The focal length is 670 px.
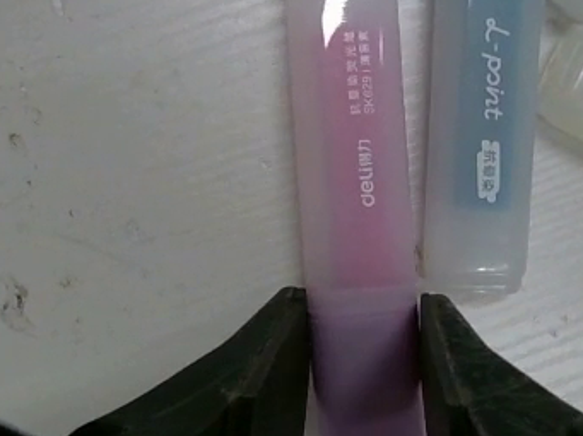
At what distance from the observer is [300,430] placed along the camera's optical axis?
0.12 meters

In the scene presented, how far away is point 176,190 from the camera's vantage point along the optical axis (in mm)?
151

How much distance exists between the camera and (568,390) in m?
0.15

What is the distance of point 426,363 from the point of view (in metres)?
0.12

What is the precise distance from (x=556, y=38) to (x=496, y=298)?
0.206 feet

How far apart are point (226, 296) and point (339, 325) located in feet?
0.10

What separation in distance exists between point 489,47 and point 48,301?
0.11 meters

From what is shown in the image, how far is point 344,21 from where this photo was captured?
136 millimetres

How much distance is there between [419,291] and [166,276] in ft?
0.18

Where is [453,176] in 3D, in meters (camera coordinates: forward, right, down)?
(0.144, 0.036, -0.009)

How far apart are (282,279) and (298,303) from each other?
0.059 ft

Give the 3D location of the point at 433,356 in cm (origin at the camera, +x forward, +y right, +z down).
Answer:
(10.6, 2.3, 2.2)

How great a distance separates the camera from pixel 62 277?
152mm

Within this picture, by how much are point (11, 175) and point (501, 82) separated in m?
0.11

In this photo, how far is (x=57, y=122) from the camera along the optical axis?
15.0 centimetres

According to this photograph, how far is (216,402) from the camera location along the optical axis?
87 millimetres

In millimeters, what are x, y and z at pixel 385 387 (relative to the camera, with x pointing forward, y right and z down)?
(136, 19, 35)

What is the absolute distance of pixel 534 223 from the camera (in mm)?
152
